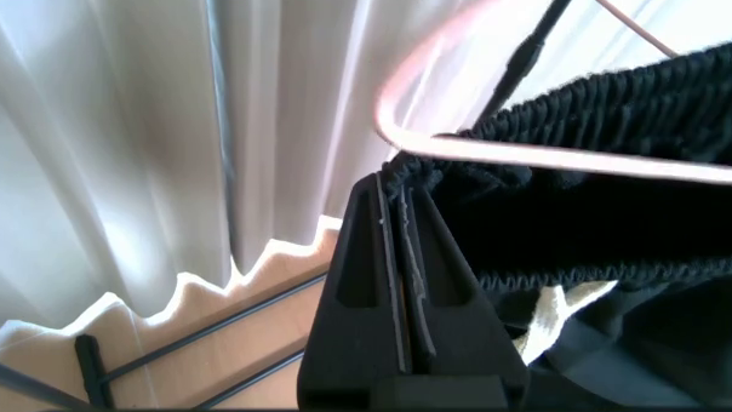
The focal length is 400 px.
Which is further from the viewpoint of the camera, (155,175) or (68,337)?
(68,337)

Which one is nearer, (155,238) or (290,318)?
(155,238)

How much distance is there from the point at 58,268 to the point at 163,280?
0.788 ft

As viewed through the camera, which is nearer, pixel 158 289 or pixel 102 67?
pixel 102 67

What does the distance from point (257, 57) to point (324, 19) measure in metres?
0.111

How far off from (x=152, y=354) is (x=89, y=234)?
40.2cm

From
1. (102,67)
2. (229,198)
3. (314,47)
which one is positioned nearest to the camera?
(102,67)

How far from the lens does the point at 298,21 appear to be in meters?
0.552

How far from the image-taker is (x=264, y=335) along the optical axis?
101.4 centimetres

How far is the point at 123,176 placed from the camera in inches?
24.13

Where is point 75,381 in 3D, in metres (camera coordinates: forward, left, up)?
(0.852, 0.643, -0.389)

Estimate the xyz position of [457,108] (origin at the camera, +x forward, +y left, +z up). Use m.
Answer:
(0.888, -0.205, 0.219)

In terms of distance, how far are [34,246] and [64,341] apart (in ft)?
1.281

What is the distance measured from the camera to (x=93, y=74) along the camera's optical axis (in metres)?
0.463

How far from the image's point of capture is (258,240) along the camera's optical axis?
0.997m

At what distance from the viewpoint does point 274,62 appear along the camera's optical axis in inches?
23.21

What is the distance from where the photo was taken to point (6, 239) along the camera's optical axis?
22.78 inches

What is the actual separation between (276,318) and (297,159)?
0.463 meters

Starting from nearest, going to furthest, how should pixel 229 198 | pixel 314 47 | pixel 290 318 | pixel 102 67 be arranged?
pixel 102 67 < pixel 314 47 < pixel 229 198 < pixel 290 318

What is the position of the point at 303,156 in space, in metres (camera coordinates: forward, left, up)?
(0.831, 0.132, 0.104)

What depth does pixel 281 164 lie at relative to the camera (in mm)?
831

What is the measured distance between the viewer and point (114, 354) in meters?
0.905

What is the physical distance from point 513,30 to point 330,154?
43.1cm
